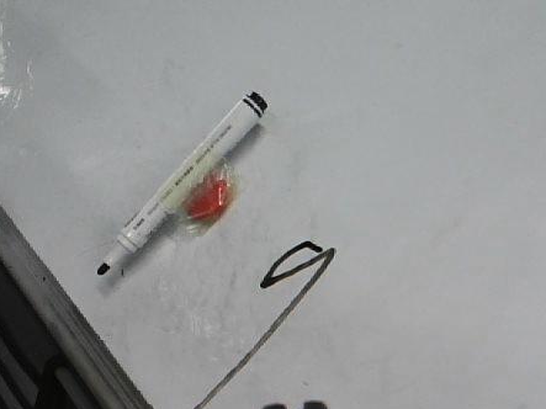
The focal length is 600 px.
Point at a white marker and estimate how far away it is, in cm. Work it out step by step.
Pixel: (243, 117)
Edge pixels: (99, 274), (261, 97)
Apparent size = sqrt((261 - 99)^2 + (274 - 97)^2) = 240 px
Actual size ≈ 14.5 cm
Distance from the camera = focal length * actual size / apparent size = 600 * 14.5 / 240 = 36.2 cm
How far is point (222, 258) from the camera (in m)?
0.352
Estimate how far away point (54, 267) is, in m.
0.389
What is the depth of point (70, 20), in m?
0.476
